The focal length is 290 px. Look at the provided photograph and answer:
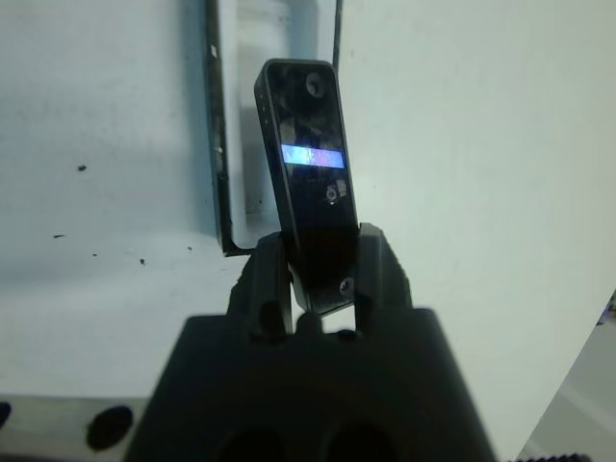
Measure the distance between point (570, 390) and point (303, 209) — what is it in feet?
10.128

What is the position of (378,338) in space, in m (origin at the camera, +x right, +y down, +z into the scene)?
(0.012, 0.018, 0.057)

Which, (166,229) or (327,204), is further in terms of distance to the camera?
(166,229)

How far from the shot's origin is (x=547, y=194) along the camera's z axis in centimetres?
25.7

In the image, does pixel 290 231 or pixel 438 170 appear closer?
pixel 290 231

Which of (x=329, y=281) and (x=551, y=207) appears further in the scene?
(x=551, y=207)

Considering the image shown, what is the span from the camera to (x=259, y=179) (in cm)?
13.5

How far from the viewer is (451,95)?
0.169m

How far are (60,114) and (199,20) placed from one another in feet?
0.201

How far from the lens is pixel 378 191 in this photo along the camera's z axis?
0.173m

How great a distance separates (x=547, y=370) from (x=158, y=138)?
24.25 inches

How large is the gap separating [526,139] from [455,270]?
0.113 metres

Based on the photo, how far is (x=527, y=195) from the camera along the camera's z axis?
245 millimetres

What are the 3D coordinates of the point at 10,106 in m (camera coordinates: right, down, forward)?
(-0.105, -0.048, 0.093)

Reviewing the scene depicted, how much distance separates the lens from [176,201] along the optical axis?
0.128 m

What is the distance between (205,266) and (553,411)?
3179mm

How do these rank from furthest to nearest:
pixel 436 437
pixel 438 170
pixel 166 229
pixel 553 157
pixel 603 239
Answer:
pixel 603 239
pixel 553 157
pixel 438 170
pixel 166 229
pixel 436 437

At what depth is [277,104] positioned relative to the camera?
93 mm

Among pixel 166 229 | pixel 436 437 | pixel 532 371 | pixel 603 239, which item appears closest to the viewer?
pixel 436 437

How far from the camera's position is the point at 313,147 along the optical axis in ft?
0.328

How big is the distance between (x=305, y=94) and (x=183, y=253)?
0.092 m

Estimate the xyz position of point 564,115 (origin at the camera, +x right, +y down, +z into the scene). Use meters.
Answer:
(0.198, -0.105, 0.224)

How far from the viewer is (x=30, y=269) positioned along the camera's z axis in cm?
11.4
